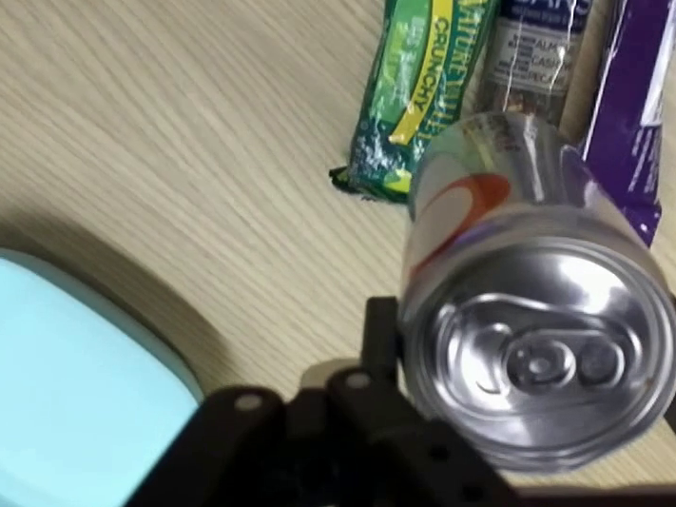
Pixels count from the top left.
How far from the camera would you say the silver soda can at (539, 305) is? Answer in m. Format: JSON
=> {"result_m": 0.135}
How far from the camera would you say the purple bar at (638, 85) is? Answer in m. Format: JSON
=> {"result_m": 0.257}
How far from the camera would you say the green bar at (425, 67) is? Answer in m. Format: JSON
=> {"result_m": 0.268}
